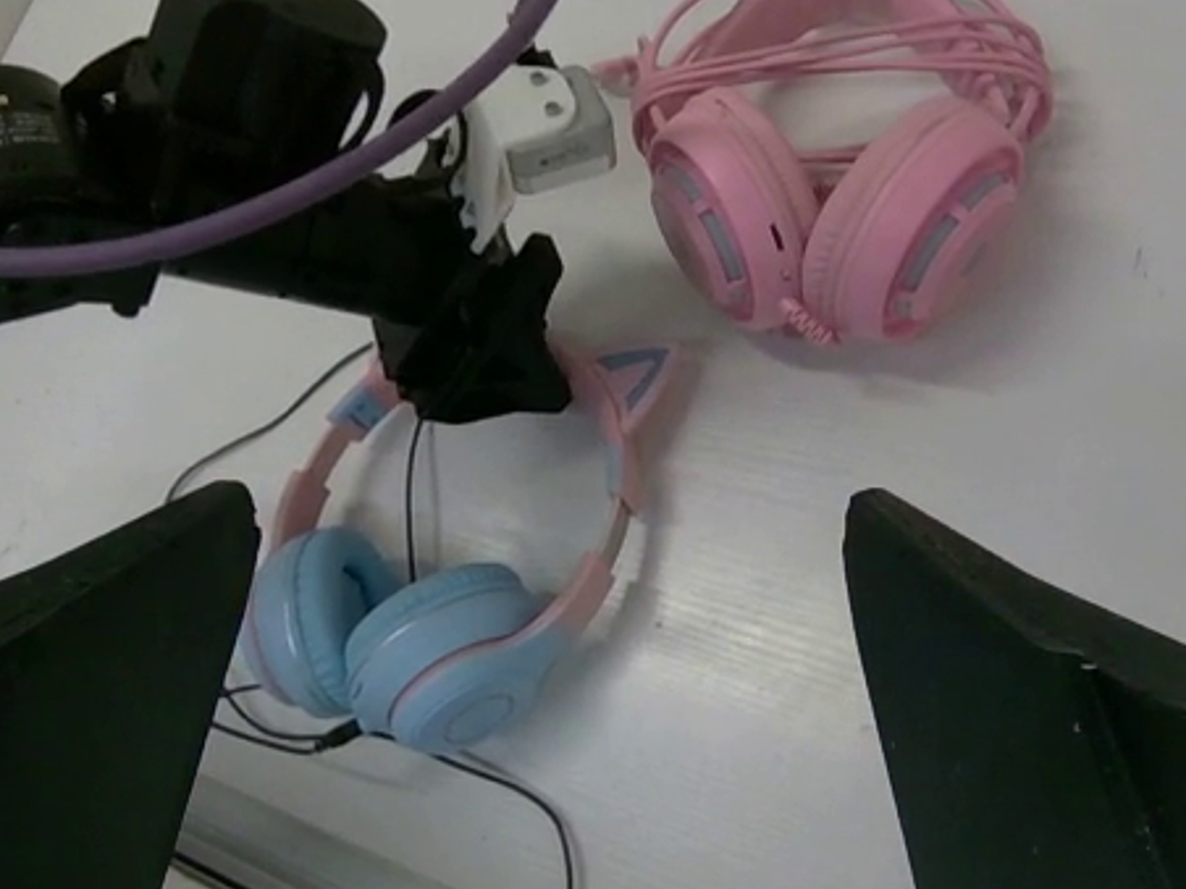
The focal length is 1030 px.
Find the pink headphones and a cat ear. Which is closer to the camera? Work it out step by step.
Pink headphones: at (851, 239), depth ≈ 38.8 cm
Cat ear: at (633, 371), depth ≈ 48.3 cm
Depths: 38.8 < 48.3
Closer: pink headphones
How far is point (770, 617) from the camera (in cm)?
44.2
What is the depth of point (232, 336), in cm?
63.2
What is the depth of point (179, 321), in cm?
65.5
